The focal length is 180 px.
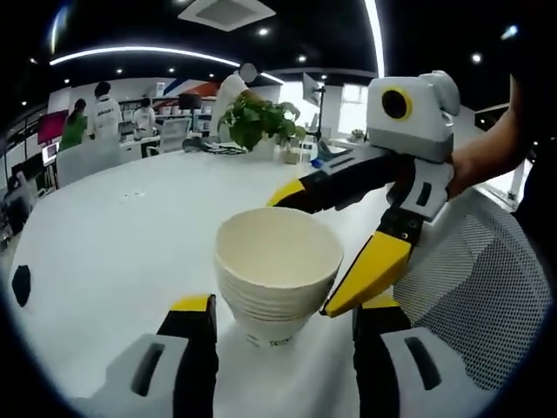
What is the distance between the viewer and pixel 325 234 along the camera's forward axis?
0.102 metres

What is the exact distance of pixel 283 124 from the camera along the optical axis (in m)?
0.736

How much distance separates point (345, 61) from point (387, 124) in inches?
204.36

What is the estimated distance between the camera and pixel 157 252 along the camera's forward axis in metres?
0.224

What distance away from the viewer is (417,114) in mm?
93

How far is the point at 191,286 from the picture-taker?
0.607ft

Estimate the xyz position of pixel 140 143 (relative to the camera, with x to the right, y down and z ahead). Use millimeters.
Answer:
(-2132, -979, 2025)

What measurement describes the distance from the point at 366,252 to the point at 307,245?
0.032 metres

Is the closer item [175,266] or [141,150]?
[175,266]

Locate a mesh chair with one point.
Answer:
(474, 287)

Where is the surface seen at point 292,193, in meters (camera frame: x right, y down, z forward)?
(0.008, -0.012, 0.145)

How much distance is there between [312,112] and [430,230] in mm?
5902

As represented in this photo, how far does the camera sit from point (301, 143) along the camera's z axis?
823 millimetres

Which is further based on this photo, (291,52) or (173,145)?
(291,52)

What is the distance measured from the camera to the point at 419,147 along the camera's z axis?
0.106m

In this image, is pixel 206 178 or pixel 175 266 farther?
pixel 206 178

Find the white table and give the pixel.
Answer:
(113, 235)

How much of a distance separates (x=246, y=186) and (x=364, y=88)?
19.297 ft

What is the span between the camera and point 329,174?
0.479ft
